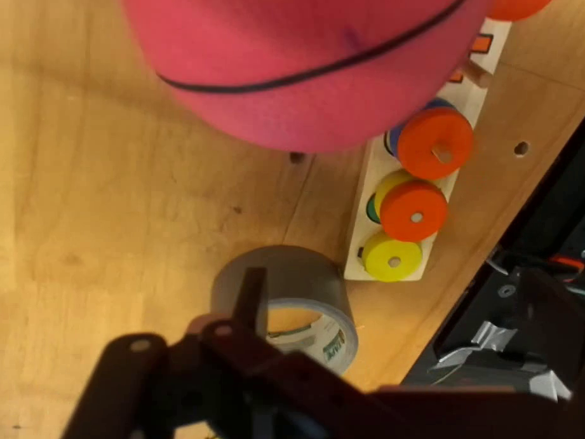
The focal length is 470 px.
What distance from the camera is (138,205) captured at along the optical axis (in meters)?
0.27

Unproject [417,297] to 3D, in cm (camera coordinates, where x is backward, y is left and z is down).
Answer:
(-33.5, -9.1, 5.6)

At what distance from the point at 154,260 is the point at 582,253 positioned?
44.4 centimetres

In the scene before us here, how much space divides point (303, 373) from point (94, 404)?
40 millimetres

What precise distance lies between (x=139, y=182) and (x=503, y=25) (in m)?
0.20

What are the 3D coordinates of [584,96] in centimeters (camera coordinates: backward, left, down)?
(-25.5, -16.3, -6.9)

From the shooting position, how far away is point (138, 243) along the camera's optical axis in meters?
0.29

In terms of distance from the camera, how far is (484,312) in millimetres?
552

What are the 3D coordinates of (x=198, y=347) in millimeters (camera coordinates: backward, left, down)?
(-115, 23, 31)

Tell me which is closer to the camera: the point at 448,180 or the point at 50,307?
the point at 448,180

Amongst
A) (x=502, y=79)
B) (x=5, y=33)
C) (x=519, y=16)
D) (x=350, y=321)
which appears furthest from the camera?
(x=350, y=321)

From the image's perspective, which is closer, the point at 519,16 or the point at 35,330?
the point at 519,16

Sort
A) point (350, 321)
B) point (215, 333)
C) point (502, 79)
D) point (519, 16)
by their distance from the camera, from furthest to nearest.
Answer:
point (350, 321) > point (502, 79) > point (519, 16) > point (215, 333)

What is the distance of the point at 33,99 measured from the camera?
232mm

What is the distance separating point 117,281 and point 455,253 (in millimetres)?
223

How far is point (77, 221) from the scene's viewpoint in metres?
0.27

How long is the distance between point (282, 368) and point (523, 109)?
0.23 meters

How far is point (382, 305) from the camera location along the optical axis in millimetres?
337

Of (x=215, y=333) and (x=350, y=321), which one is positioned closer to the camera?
(x=215, y=333)

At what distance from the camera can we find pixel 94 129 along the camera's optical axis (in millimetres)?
243

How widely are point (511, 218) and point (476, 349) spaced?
0.34 meters

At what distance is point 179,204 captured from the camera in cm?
27.3

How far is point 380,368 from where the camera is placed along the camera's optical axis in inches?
14.91
